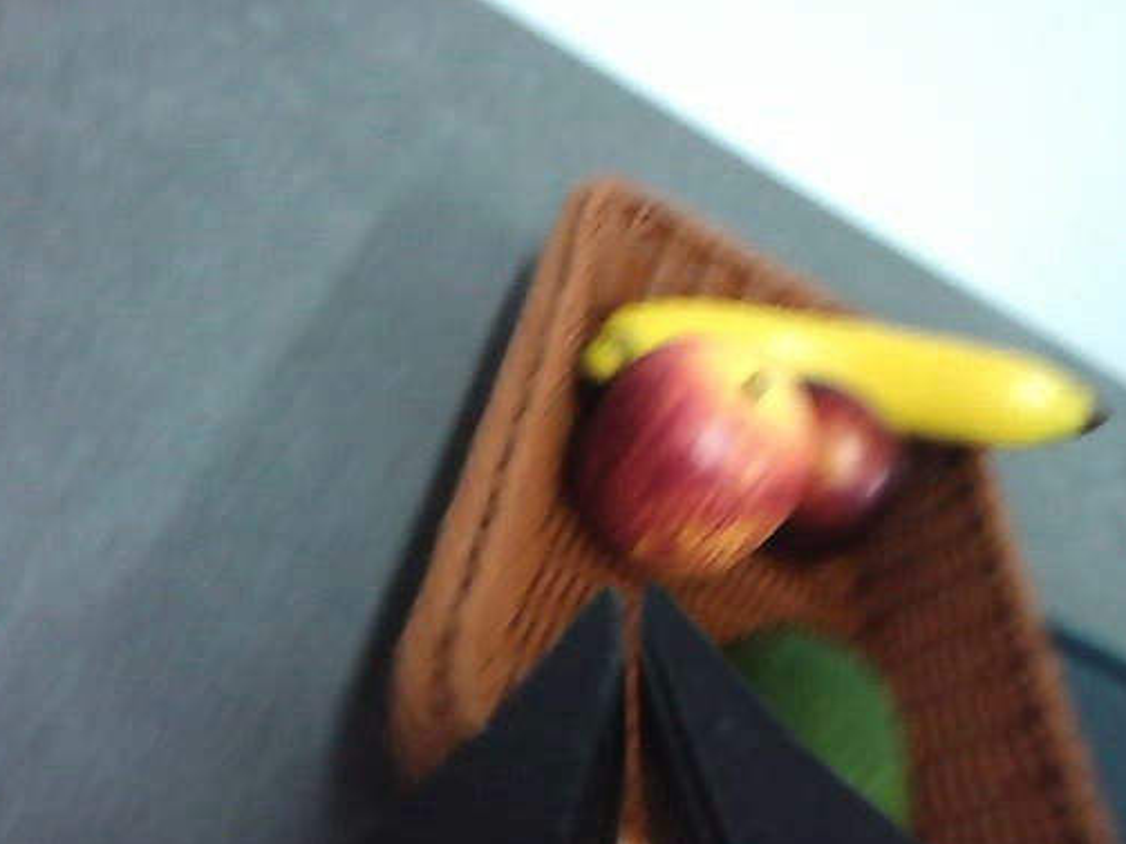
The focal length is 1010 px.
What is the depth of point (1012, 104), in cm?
67.8
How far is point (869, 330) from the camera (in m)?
0.404
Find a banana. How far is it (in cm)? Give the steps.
Position in the image: (862, 372)
Endpoints: (601, 327), (1104, 415)
Apparent size = √((1104 - 601)² + (415 - 327)²) = 511 px
Actual size ≈ 19.2 cm
Depth = focal length · actual size / apparent size = 1010 · 19.2 / 511 = 37.9 cm
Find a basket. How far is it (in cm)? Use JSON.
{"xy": [482, 574], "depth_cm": 21.5}
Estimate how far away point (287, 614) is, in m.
0.255
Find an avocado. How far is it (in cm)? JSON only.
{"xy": [829, 713], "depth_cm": 24.5}
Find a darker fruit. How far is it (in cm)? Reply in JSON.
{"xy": [858, 462], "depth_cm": 34.7}
